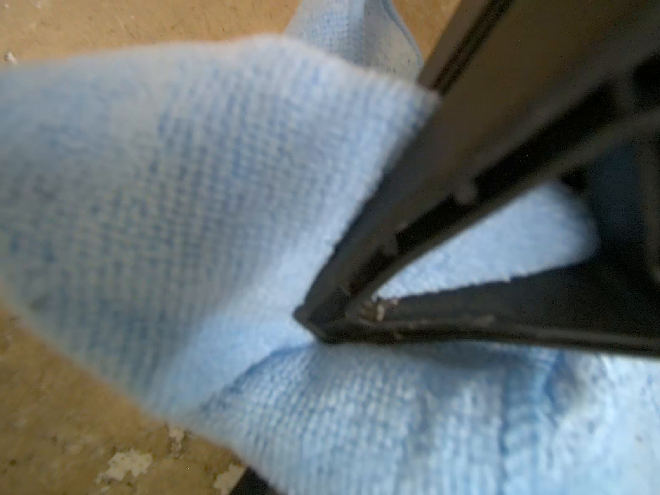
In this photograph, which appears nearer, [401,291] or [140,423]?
[401,291]

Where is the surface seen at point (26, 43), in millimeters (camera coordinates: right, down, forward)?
(-121, -77, 118)

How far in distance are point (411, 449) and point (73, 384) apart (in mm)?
112

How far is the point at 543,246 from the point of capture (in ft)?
0.157

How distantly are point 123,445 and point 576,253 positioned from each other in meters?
0.136

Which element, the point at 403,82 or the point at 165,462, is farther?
the point at 165,462

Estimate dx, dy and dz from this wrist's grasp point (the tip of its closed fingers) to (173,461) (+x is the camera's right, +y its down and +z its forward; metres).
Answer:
(-0.058, 0.017, 0.000)

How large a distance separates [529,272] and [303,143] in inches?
1.87

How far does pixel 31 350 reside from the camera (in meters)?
0.099

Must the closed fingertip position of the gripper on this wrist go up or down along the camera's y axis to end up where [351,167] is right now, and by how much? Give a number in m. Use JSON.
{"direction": "up", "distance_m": 0.061}

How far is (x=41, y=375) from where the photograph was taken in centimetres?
9.8

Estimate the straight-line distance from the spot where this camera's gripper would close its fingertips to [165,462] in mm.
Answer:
63

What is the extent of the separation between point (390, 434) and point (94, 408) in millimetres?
103

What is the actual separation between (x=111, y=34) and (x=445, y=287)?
16.2cm

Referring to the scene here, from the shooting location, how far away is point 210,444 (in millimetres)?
98

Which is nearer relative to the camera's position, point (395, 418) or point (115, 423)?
point (395, 418)

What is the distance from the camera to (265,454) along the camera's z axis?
53mm

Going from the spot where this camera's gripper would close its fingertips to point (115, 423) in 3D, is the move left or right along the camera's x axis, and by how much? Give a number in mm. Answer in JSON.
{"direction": "left", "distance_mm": 77}

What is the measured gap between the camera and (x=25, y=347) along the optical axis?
9.9 centimetres

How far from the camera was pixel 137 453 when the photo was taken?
96 millimetres

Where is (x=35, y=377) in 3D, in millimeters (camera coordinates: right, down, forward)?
(-96, 40, 98)

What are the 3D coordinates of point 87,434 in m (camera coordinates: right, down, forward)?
(-0.078, 0.057, 0.096)

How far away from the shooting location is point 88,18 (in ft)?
0.399

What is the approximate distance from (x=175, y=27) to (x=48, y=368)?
0.435ft

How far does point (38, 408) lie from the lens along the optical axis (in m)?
0.096
